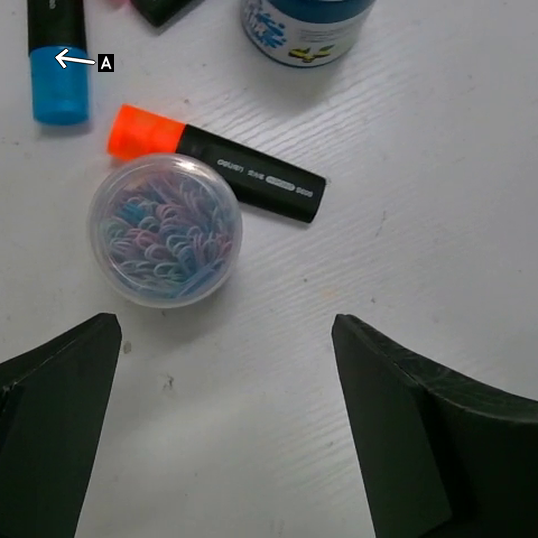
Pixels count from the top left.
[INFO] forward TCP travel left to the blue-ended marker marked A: 0.125 m
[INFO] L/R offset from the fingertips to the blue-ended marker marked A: left: 0.080 m
